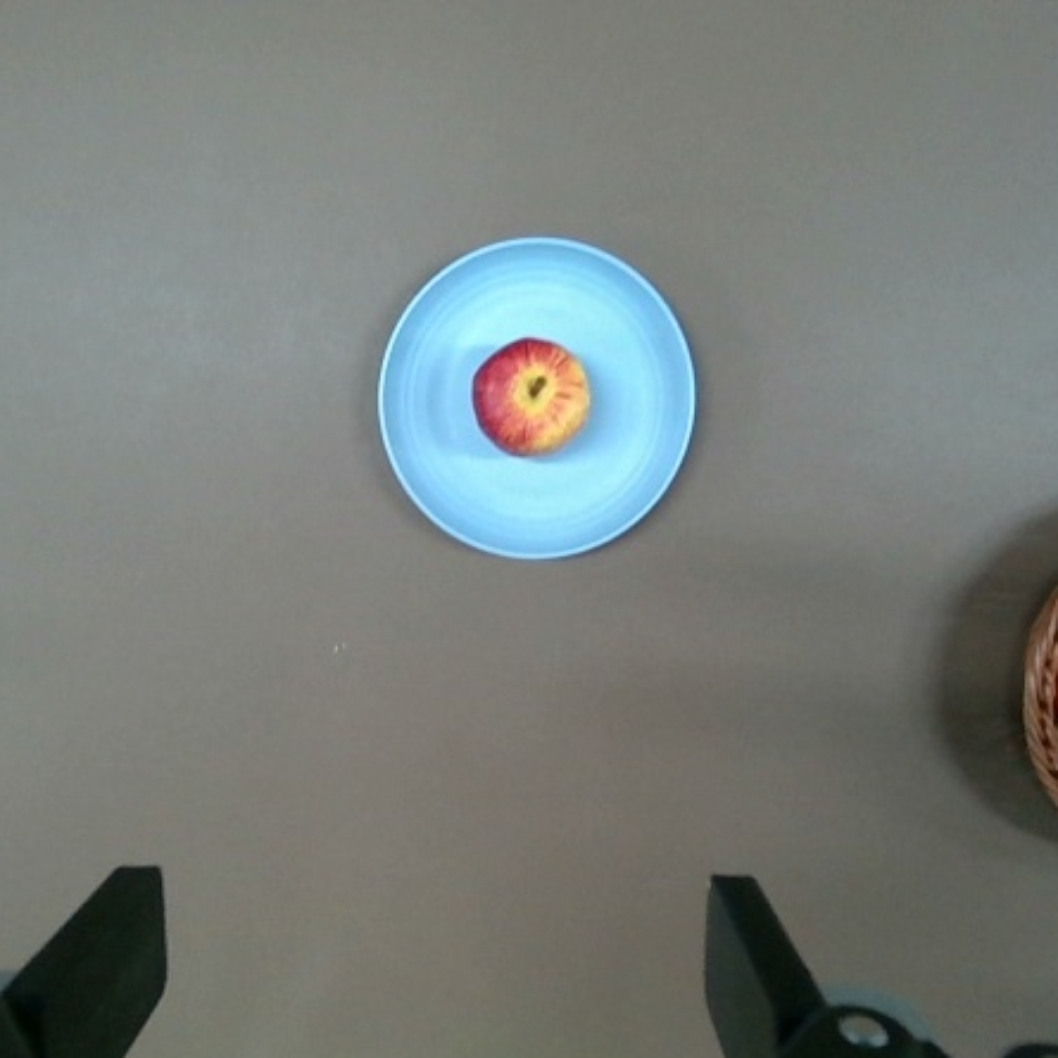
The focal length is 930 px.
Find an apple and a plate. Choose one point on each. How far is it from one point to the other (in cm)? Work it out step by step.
Apple: at (533, 398), depth ~ 53.2 cm
Plate: at (441, 486), depth ~ 60.0 cm
Difference across the image ~ 7.2 cm
Depth difference = 60.0 - 53.2 = 6.8 cm
Distance = sqrt(difference across the image**2 + depth difference**2) = sqrt(7.2**2 + 6.8**2) = 9.9 cm
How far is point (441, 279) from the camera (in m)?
0.571
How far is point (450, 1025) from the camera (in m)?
0.680
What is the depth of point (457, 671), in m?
0.636
